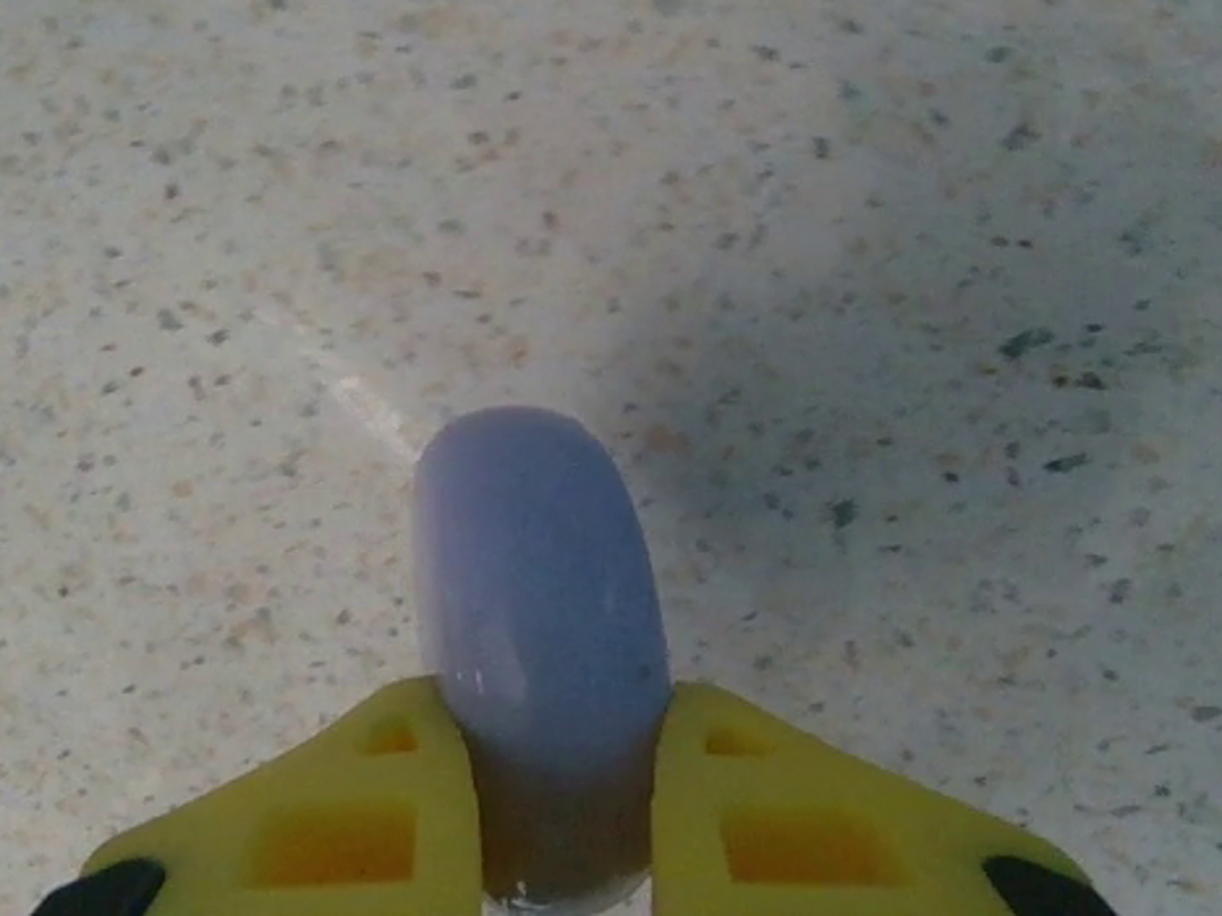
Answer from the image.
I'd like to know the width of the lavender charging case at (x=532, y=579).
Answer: 19 millimetres.
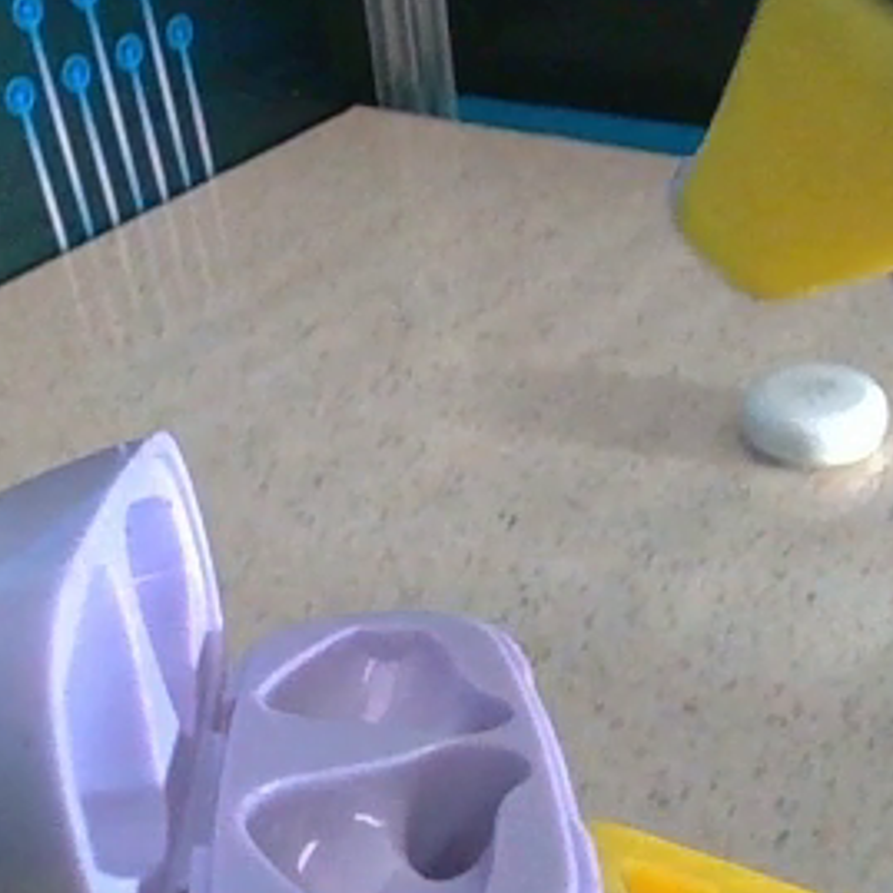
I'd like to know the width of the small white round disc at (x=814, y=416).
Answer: 50 millimetres.
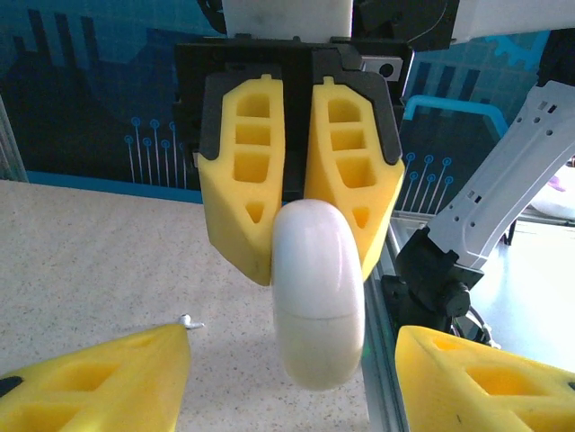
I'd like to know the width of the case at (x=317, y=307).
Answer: 20 millimetres.
